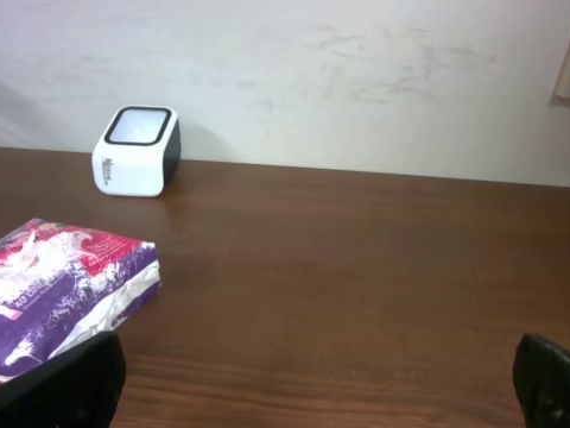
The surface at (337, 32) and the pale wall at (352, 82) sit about 71 millimeters from each other.
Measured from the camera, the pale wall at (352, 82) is 557 millimeters away.
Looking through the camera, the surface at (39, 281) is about 285 millimeters away.
